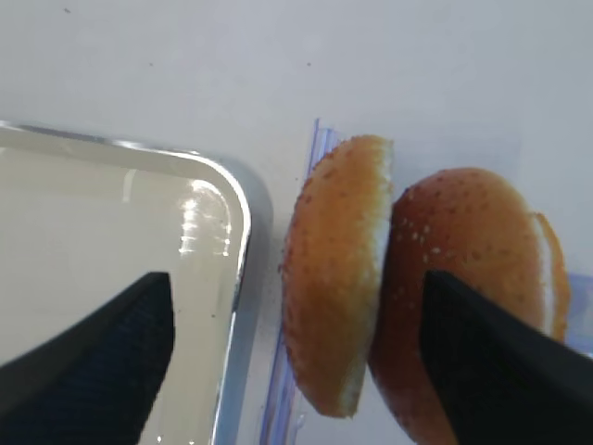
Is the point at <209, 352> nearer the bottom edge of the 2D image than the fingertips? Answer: yes
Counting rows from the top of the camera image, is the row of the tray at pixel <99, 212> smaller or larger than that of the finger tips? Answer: smaller
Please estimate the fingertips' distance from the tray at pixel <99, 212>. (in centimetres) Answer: approximately 12.6 cm
